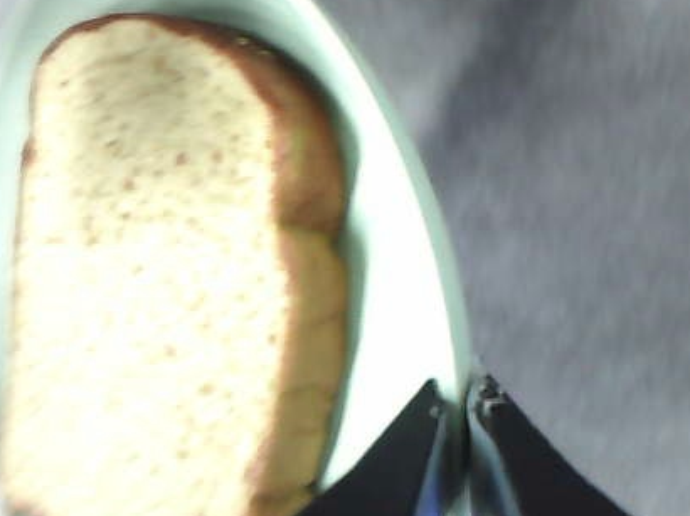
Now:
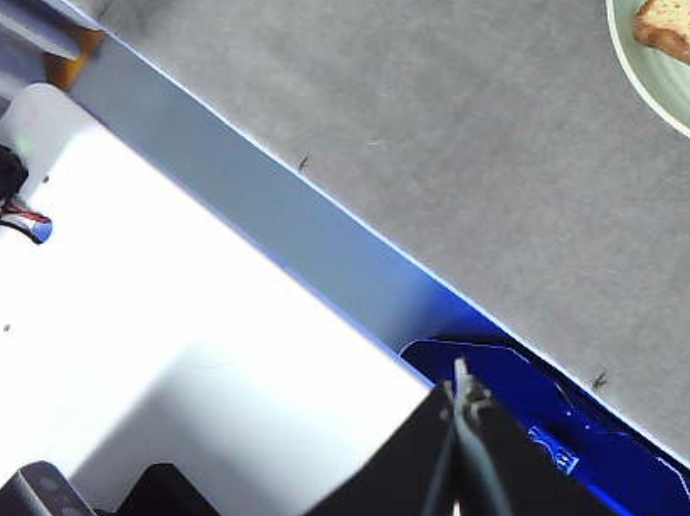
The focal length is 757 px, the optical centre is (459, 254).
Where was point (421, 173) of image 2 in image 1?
hidden
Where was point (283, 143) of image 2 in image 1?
hidden
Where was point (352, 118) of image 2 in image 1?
hidden
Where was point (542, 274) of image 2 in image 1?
hidden
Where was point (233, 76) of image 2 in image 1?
hidden
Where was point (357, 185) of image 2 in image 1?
hidden
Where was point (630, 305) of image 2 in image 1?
out of view
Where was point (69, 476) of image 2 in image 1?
out of view
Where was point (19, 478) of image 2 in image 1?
out of view
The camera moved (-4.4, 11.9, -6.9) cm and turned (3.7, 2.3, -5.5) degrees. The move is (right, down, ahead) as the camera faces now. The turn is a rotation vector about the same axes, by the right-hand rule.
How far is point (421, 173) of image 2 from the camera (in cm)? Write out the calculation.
Match in image 1: hidden, so can't triangulate
Estimated depth ≈ 42.2 cm
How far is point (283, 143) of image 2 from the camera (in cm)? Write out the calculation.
Match in image 1: hidden, so can't triangulate
Estimated depth ≈ 46.1 cm
